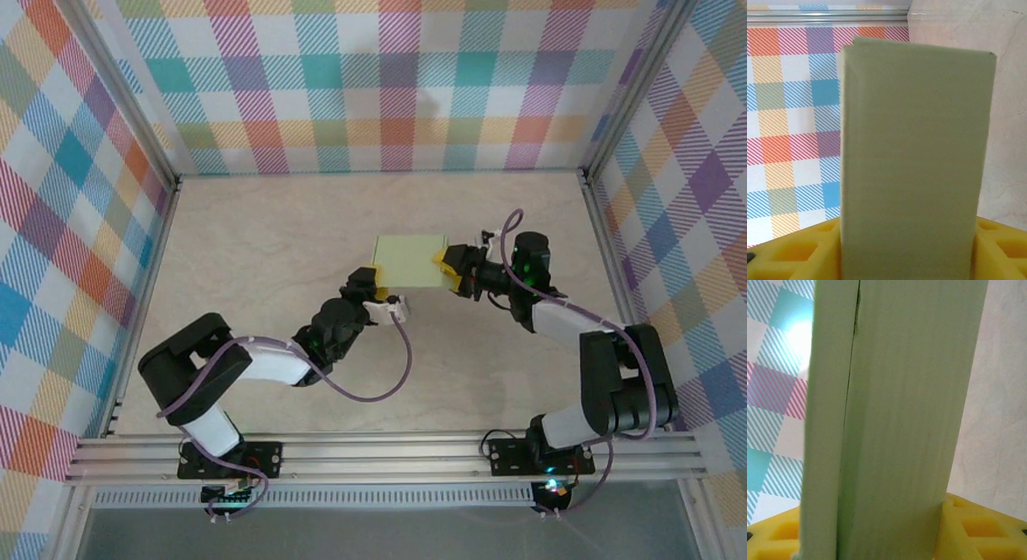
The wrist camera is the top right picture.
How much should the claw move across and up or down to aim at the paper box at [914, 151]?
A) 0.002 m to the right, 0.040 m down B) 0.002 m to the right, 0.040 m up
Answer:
B) 0.002 m to the right, 0.040 m up
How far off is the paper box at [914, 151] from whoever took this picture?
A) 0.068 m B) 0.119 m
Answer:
A) 0.068 m
